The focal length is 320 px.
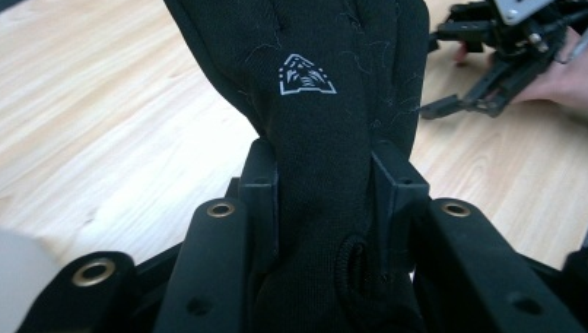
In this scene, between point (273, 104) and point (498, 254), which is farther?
point (273, 104)

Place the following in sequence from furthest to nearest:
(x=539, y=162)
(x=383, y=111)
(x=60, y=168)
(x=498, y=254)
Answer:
(x=539, y=162), (x=60, y=168), (x=383, y=111), (x=498, y=254)

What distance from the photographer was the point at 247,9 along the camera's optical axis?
9.9 cm

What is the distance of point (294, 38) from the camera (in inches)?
3.90

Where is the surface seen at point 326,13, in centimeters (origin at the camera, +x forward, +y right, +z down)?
(10.0, 1.0, -4.8)

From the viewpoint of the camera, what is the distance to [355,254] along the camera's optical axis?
0.09m

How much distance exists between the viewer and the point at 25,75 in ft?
1.04

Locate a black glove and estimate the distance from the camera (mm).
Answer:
(318, 85), 94 mm

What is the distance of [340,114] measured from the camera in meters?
0.09

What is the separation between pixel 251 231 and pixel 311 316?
0.090ft

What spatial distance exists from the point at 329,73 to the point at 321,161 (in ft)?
0.09

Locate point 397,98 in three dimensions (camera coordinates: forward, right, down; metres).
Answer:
(0.118, 0.039, -0.026)

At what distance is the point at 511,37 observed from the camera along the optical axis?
28.0cm

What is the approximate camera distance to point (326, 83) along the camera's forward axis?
9.4 cm

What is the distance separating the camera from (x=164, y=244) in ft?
0.87

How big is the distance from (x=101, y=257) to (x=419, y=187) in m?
0.07

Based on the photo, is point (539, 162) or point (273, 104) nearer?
point (273, 104)

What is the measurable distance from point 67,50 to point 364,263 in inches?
15.10
